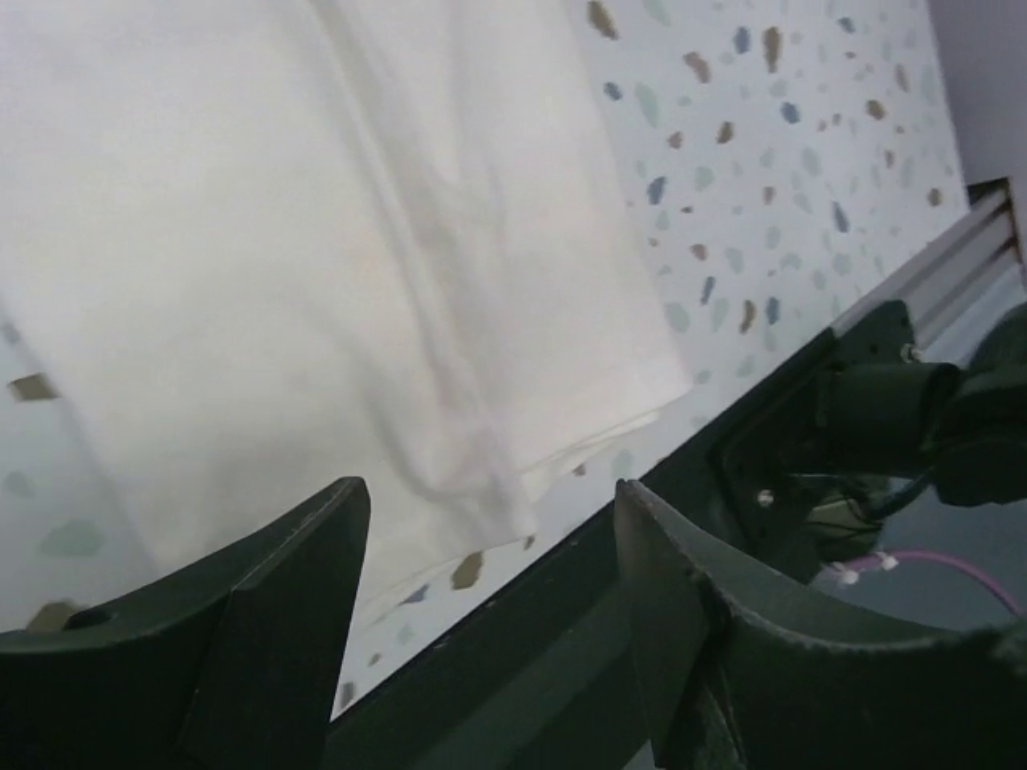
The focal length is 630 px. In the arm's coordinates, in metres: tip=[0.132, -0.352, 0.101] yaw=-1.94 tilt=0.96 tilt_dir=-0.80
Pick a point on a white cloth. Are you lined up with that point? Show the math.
White cloth: pixel (318, 241)
Going straight down, the gripper lands at: (366, 456)
Offset right in the image ≈ -0.018 m
Offset up in the image ≈ 0.075 m
Image right, in the arm's axes = (cos(yaw), sin(yaw)) = (cos(-1.94), sin(-1.94)) = (-0.361, -0.933)
Image up, in the arm's axes = (-sin(yaw), cos(yaw)) = (0.933, -0.361)
Move = offset right * image right + offset up * image up = -0.018 * (-0.361, -0.933) + 0.075 * (0.933, -0.361) = (0.076, -0.010) m
New position = tip + move = (0.132, -0.352) + (0.076, -0.010) = (0.208, -0.362) m
Distance to move = sqrt(0.076^2 + (-0.010)^2) = 0.077 m
Lined up (within 0.02 m)? 0.077 >= 0.02, so no
